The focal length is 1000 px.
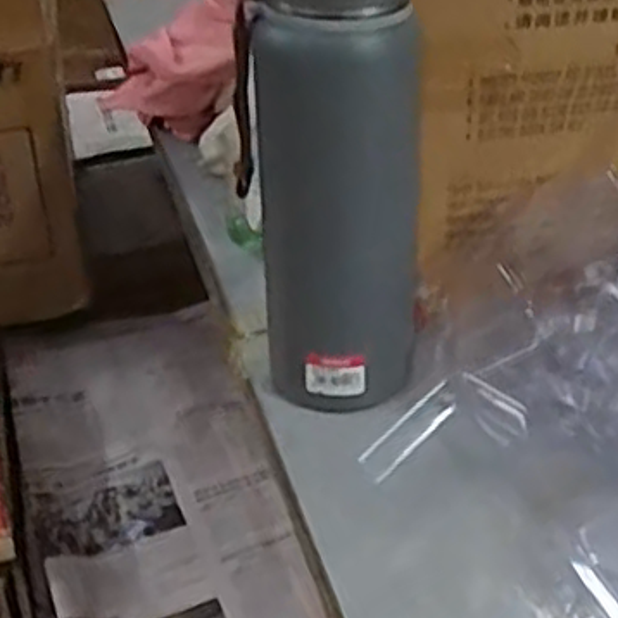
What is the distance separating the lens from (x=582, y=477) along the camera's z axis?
0.477 m

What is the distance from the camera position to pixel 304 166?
492 millimetres

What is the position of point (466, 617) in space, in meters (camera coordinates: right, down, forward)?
(0.069, 0.135, 0.438)

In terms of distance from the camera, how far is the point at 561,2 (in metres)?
0.546

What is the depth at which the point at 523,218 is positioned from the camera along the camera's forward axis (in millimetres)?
610

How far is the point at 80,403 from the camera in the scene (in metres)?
1.186

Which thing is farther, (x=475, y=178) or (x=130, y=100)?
(x=130, y=100)

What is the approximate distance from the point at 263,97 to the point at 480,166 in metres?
0.170

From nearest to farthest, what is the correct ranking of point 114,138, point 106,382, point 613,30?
point 613,30
point 106,382
point 114,138

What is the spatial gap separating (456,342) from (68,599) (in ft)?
1.740

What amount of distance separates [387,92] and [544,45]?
139 millimetres

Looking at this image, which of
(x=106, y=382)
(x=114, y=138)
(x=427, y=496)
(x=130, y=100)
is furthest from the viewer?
(x=114, y=138)

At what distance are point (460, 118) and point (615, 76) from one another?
0.320ft

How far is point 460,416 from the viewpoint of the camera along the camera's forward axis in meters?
0.516

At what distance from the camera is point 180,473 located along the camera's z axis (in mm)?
1070

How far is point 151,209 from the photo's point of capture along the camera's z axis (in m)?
1.376

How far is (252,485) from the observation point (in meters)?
1.044

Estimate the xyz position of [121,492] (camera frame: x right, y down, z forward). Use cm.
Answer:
(-19.1, 18.8, 104.7)

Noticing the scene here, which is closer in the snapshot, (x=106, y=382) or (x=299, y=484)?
(x=299, y=484)

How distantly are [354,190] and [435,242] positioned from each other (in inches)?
5.40

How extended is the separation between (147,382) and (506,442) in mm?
766

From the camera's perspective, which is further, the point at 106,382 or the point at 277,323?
the point at 106,382

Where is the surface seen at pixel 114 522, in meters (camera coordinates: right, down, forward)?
(-0.191, 0.211, 1.014)
